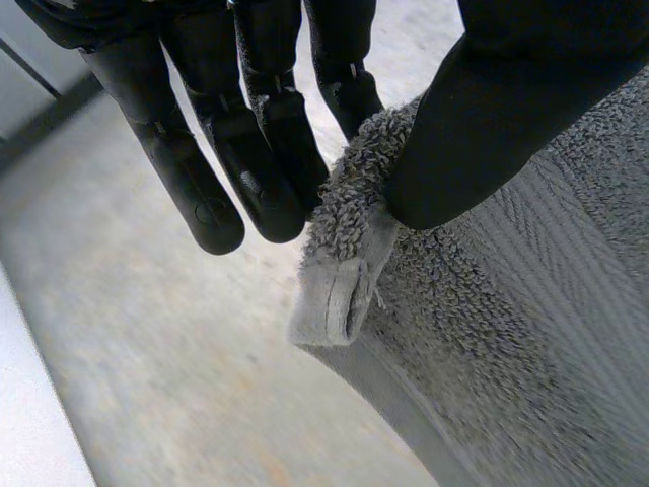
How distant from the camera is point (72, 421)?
26.60 inches

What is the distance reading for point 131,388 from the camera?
0.67 m

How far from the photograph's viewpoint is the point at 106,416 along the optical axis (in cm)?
65.6

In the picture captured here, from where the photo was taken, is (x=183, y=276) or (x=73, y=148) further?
(x=73, y=148)

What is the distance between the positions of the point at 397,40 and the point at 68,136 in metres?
0.92

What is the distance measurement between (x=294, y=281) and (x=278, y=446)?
0.25 meters

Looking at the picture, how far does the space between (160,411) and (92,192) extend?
592 millimetres

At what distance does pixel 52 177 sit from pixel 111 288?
0.46 m

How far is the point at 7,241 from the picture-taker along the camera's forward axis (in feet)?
3.13

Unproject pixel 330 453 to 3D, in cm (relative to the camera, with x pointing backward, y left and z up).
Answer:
(-53.2, -0.6, -27.7)

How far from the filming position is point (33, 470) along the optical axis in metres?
0.60

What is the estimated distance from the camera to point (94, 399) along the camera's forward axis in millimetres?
679

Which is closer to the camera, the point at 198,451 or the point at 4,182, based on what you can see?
the point at 198,451

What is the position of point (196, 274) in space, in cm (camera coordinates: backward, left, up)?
(-74.6, 24.2, -5.2)

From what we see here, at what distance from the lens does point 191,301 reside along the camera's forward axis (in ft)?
2.36

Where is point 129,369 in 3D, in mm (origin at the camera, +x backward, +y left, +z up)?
(-688, 341, -214)

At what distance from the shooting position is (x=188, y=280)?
745 mm

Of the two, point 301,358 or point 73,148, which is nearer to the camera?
point 301,358

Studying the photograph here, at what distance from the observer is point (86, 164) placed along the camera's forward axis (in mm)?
1015

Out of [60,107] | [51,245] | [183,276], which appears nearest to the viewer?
[183,276]

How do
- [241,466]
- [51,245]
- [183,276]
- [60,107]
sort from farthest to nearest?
[60,107], [51,245], [183,276], [241,466]

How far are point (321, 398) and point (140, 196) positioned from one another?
0.62m

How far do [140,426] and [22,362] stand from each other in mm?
289
